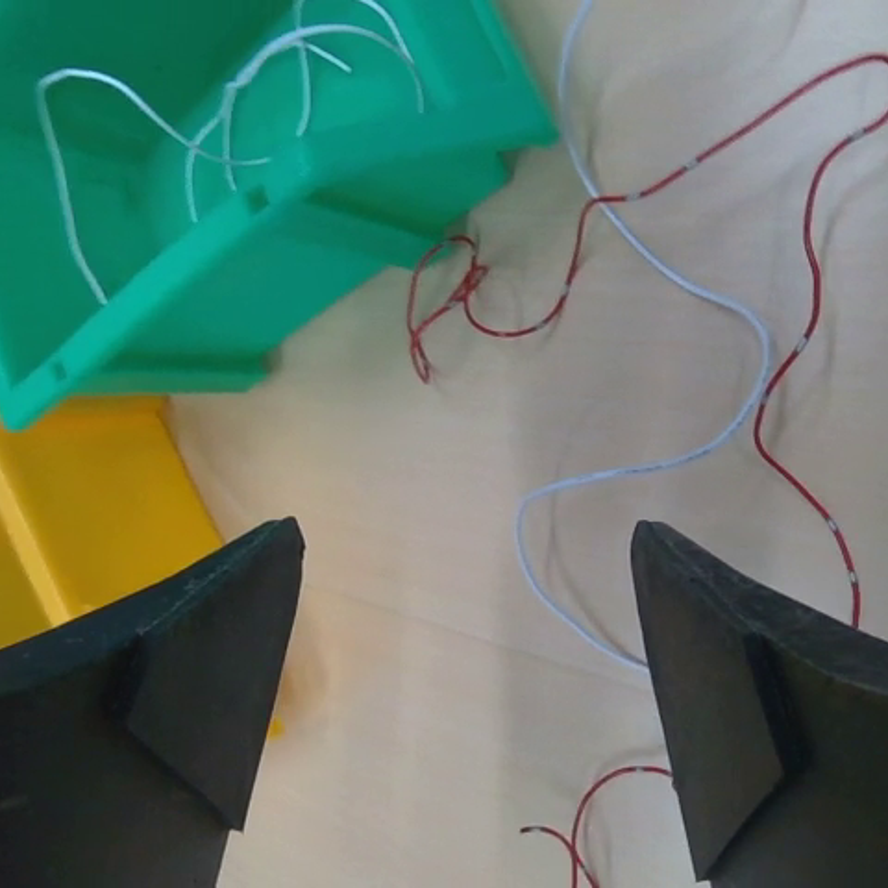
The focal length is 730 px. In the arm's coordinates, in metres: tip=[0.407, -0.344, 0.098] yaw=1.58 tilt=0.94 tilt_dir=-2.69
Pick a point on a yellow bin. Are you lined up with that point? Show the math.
Yellow bin: at (30, 528)
Going straight down, the gripper lands at: (604, 493)
Gap right in the picture ~ -0.159 m
Gap up in the picture ~ -0.013 m
Picture right, in the arm's axes = (cos(yaw), sin(yaw)) = (cos(1.58), sin(1.58)) = (-0.009, 1.000)
Picture up, in the arm's axes = (-sin(yaw), cos(yaw)) = (-1.000, -0.009)
Move = gap right * picture right + gap up * picture up = -0.159 * (-0.009, 1.000) + (-0.013) * (-1.000, -0.009) = (0.014, -0.159) m
New position = tip + move = (0.407, -0.344) + (0.014, -0.159) = (0.421, -0.503) m
Length of the move = sqrt(0.014**2 + (-0.159)**2) = 0.160 m
Lined up (within 0.02 m)? 0.160 >= 0.02, so no
